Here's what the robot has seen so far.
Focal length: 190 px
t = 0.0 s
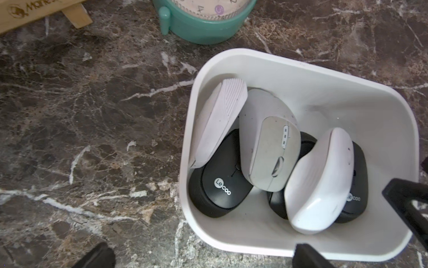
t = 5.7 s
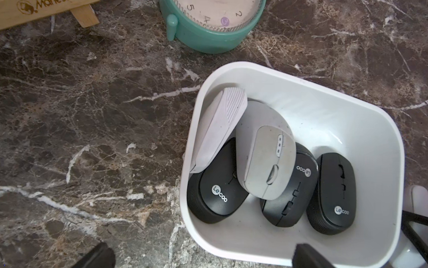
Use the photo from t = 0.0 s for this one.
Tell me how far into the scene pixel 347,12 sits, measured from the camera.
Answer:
Around 30 cm
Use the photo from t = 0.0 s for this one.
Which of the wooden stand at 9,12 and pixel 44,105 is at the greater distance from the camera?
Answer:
Pixel 44,105
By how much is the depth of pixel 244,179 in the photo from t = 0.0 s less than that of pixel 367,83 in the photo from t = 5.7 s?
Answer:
11 cm
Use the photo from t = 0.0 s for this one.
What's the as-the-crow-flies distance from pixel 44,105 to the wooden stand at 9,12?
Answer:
Around 8 cm
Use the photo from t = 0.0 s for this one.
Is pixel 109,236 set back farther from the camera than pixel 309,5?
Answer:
No
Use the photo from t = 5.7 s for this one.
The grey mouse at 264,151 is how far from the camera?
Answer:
Around 19 cm
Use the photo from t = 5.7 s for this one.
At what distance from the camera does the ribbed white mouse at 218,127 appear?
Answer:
Around 17 cm
